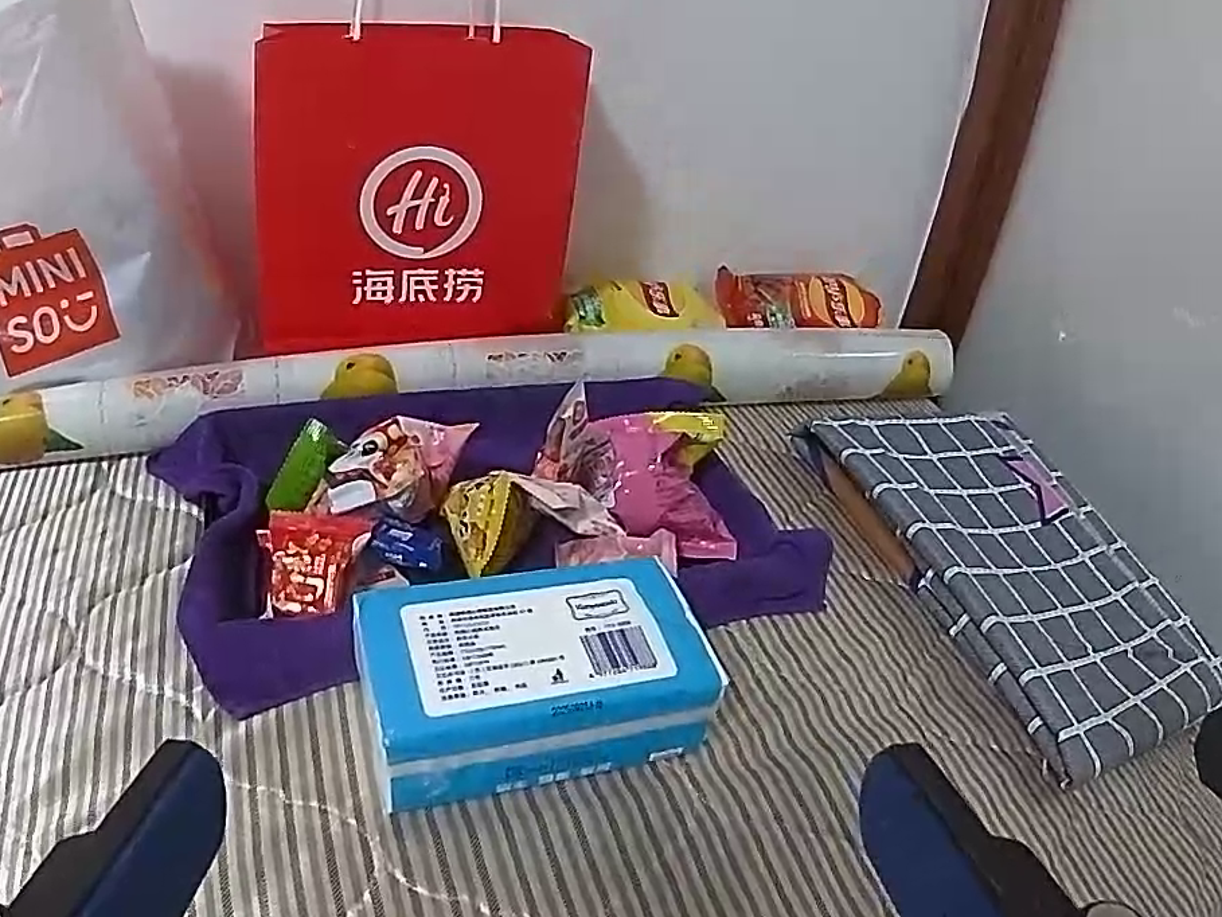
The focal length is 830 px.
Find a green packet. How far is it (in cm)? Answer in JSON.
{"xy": [313, 445], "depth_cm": 45.7}
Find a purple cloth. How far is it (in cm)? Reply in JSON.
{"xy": [254, 664], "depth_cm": 37.6}
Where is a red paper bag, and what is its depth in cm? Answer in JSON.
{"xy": [418, 155], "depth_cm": 50.7}
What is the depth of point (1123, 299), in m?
0.609
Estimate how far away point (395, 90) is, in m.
0.475
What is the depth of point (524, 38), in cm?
49.0
